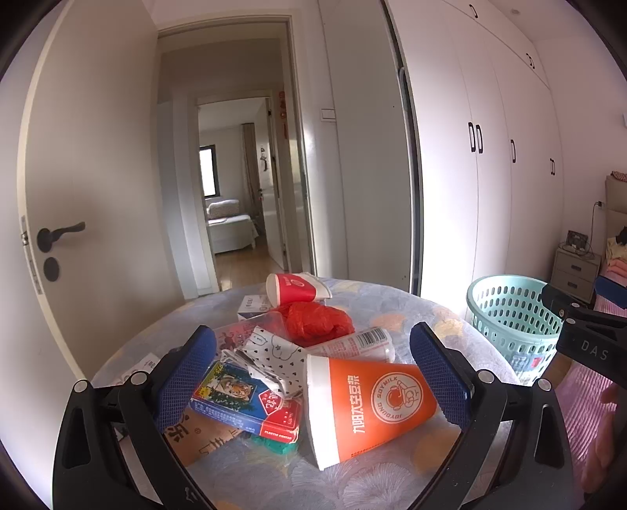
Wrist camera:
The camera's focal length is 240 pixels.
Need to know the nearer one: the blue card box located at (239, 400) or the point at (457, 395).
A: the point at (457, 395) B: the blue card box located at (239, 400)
A
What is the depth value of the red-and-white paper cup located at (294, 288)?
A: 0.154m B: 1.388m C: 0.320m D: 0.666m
C
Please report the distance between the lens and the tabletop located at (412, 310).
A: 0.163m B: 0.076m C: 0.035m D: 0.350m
D
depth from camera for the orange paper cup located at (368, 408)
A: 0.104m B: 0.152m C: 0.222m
B
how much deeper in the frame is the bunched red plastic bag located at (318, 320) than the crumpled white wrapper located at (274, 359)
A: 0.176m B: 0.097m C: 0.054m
C
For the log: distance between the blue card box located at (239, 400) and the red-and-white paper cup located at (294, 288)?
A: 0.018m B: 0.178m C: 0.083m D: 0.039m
B
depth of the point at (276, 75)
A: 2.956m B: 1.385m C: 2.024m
C
